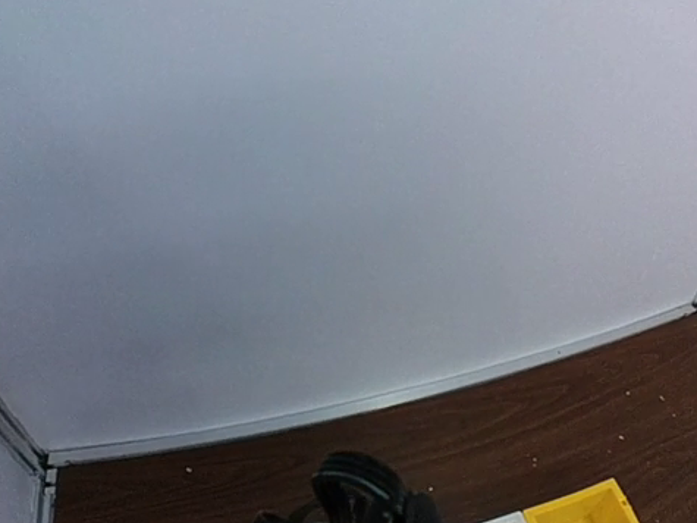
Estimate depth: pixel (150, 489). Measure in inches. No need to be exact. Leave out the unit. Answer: 22
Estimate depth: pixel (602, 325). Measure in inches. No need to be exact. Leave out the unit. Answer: 29
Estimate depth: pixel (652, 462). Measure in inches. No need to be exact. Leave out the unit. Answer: 21
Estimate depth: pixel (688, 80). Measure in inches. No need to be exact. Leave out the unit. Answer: 20
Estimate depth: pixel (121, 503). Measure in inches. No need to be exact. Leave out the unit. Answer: 21
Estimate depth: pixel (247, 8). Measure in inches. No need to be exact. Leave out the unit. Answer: 14
